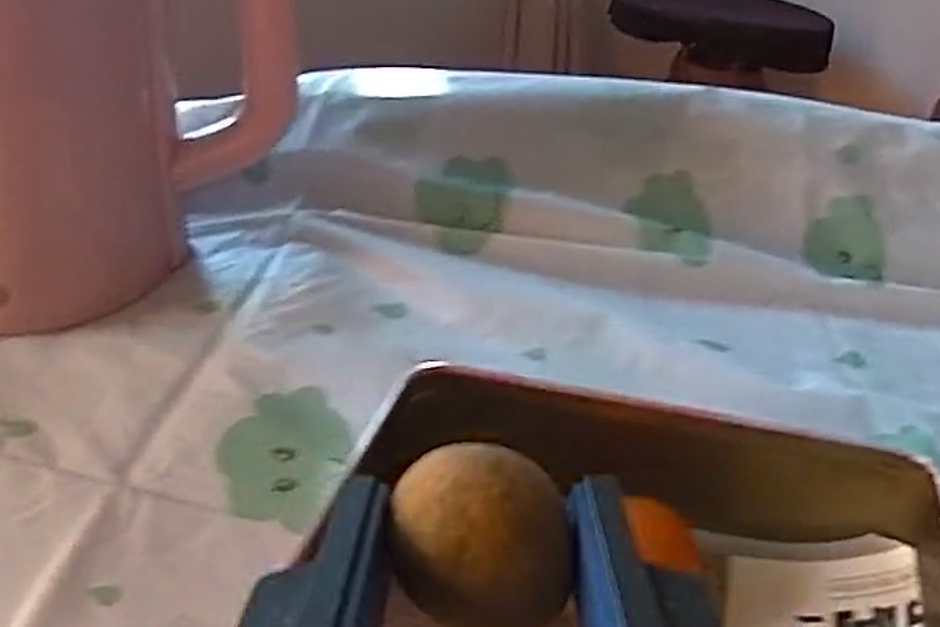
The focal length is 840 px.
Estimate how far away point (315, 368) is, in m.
0.30
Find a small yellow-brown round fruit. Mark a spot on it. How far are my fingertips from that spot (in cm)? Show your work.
Where the fingertips would meet: pixel (476, 512), depth ≈ 13.1 cm
Small yellow-brown round fruit: pixel (483, 540), depth ≈ 10.5 cm
Forward = object depth - fingertip depth = 10.5 - 13.1 = -2.6 cm
Right of the fingertips ≈ 0.1 cm
Down from the fingertips ≈ -0.3 cm
Total distance = √(forward² + right² + down²) = √((-2.6)² + 0.1² + (-0.3)²) = 2.6 cm
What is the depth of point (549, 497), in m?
0.11
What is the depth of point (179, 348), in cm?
30.7
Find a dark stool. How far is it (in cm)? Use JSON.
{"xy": [725, 33], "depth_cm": 190.1}
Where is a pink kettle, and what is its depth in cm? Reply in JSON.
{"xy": [41, 163], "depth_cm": 29.3}
